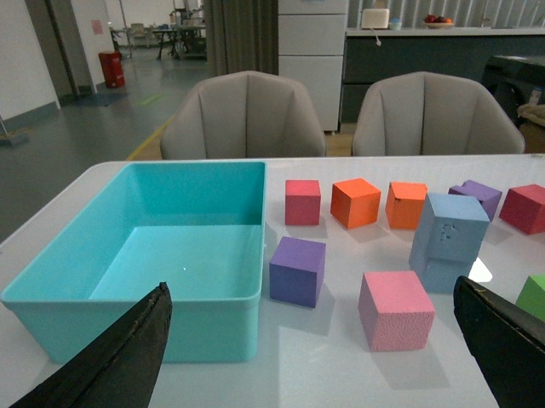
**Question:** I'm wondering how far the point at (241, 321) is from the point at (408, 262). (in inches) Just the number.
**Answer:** 11.7

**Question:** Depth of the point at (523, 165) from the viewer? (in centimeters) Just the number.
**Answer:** 80.3

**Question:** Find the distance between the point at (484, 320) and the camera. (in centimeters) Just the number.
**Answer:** 8.7

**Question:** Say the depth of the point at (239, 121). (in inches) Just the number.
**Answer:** 40.9

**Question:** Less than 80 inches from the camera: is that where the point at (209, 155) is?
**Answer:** yep

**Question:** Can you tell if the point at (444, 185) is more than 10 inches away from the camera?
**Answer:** yep

